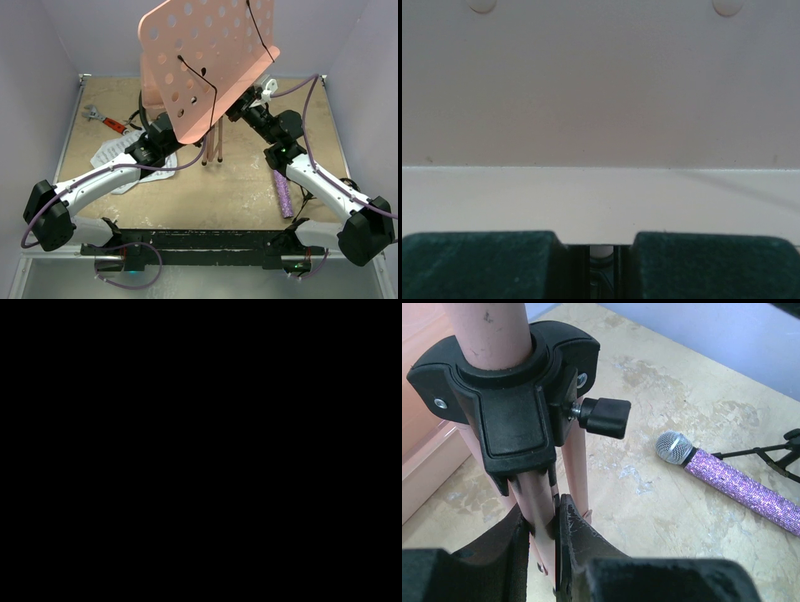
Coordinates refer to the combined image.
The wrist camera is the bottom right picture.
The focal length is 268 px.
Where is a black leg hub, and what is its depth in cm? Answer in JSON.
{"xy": [512, 409], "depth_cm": 8.3}
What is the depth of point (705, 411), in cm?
50.1
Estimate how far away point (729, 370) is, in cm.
55.6
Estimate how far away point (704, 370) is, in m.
0.558
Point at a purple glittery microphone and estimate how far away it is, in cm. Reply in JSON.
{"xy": [742, 487], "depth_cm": 38.5}
